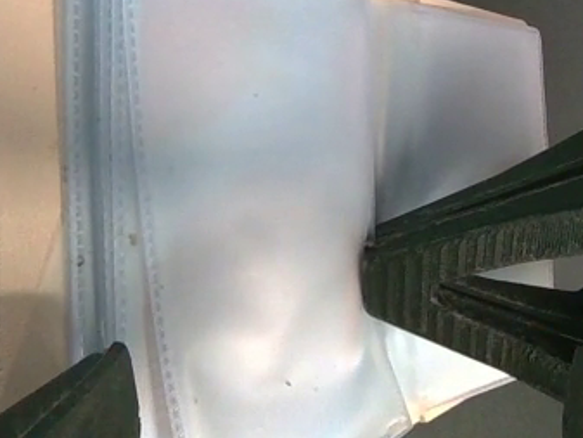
**Question:** Based on this photo, what's the distance between the small flat tan-pink card holder located at 0,168 and pixel 52,405 (cm)?
**Answer:** The vector from the small flat tan-pink card holder located at 0,168 to pixel 52,405 has a length of 4 centimetres.

**Question:** closest to cam between pixel 52,405 and pixel 191,153?
**Answer:** Depth-wise, of pixel 52,405 and pixel 191,153, the nearer is pixel 52,405.

**Question:** I'm checking: the small flat tan-pink card holder located at 0,168 further than 20 centimetres from the camera?
**Answer:** Nope.

**Question:** camera to pixel 135,334 distance pls
I need it in cm.
**Answer:** The photo places pixel 135,334 at a depth of 11 centimetres.

**Question:** Camera-to-pixel 182,85 range (cm)?
**Answer:** By my estimate, pixel 182,85 is 11 centimetres from the camera.

**Question:** What depth would a depth sensor at the camera report for pixel 224,210 (cm)?
**Answer:** The depth at pixel 224,210 is 12 centimetres.

**Question:** how far is pixel 182,85 from pixel 224,210 in real life
I need it in cm.
**Answer:** Pixel 224,210 and pixel 182,85 sit about 2 centimetres from each other.

**Question:** what depth is pixel 21,328 at
I need it in cm.
**Answer:** Pixel 21,328 has a depth from the camera of 10 centimetres.

